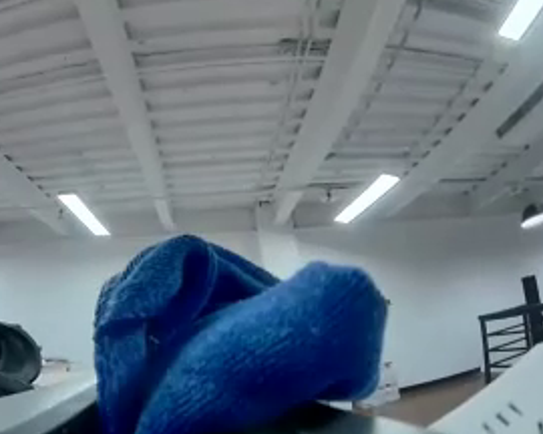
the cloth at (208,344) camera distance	2 inches
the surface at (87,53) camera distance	66 inches
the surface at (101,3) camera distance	48 inches
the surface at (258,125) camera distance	112 inches
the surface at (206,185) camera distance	146 inches
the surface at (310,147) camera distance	113 inches
